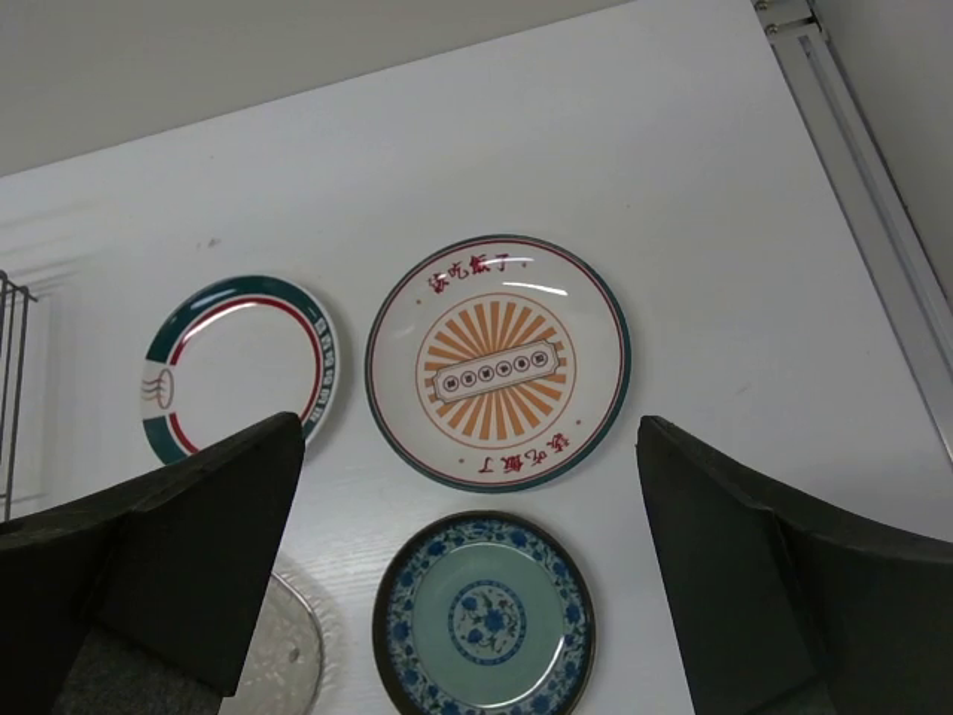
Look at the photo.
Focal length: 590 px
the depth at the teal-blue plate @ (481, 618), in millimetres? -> 399 millimetres
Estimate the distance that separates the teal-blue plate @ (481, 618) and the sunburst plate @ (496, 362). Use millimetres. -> 183 millimetres
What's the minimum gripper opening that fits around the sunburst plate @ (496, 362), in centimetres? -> 20.4 centimetres
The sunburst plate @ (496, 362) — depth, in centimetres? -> 45.3 centimetres
